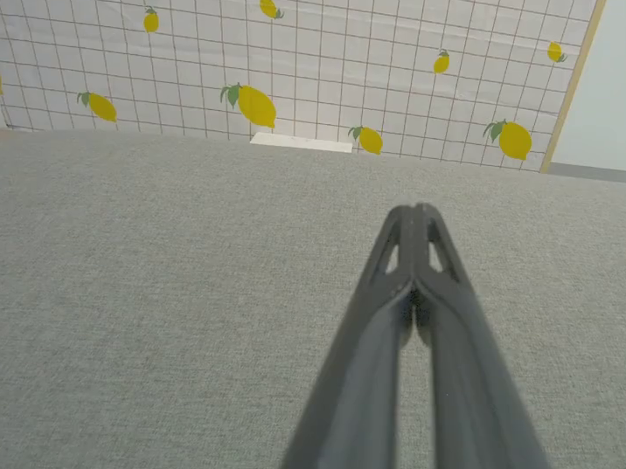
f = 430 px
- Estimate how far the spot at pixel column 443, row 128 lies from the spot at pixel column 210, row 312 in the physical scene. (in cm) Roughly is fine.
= 80
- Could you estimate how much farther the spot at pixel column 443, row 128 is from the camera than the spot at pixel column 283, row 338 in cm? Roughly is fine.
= 68
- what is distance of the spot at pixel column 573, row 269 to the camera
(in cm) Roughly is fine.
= 31
